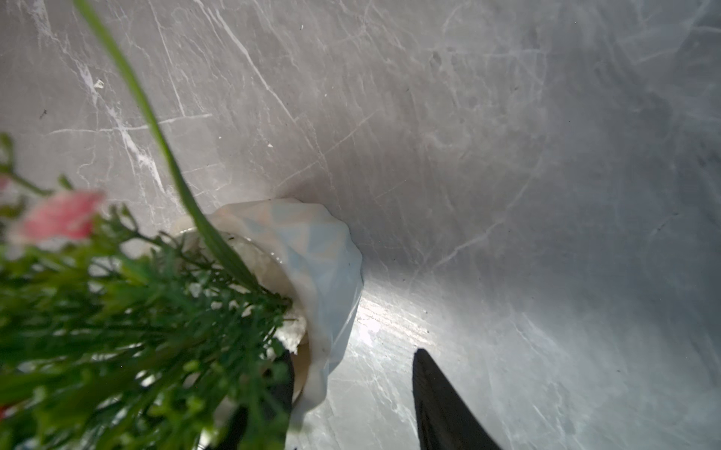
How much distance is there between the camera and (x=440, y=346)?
0.162 m

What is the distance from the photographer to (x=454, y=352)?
0.527 feet

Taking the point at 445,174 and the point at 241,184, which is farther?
the point at 241,184

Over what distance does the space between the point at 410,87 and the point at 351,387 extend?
18.6 centimetres

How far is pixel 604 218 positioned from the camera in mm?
141

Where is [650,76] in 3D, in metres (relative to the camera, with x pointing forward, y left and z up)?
(0.132, -0.155, 0.070)

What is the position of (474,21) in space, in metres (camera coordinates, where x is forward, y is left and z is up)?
(0.142, -0.068, 0.105)

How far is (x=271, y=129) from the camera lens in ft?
0.548

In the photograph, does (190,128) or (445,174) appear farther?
(190,128)

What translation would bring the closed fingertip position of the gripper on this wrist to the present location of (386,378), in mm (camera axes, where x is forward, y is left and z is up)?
(74, -22, -48)

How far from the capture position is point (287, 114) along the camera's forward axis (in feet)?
0.539

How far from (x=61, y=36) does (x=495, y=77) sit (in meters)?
0.305

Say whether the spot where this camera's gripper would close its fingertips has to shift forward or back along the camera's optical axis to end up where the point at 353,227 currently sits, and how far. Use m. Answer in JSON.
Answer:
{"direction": "forward", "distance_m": 0.068}

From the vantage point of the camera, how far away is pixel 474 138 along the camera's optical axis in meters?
0.148

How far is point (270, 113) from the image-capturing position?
16.6cm

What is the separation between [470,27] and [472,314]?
15.7cm

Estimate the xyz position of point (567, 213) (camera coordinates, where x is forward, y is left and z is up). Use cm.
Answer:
(14.3, -12.2, 0.3)

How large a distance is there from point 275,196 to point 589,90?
7.48 inches

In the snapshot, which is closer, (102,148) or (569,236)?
(569,236)

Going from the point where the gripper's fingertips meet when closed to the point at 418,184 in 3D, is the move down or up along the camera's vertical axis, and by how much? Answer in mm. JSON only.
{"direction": "up", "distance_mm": 71}

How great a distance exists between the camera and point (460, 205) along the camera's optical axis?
0.152 metres

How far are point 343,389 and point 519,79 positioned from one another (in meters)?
0.212

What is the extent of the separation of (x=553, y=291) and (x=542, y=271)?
13 millimetres

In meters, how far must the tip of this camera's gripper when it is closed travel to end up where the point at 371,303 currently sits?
0.072

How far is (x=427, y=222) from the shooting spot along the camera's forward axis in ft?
0.512
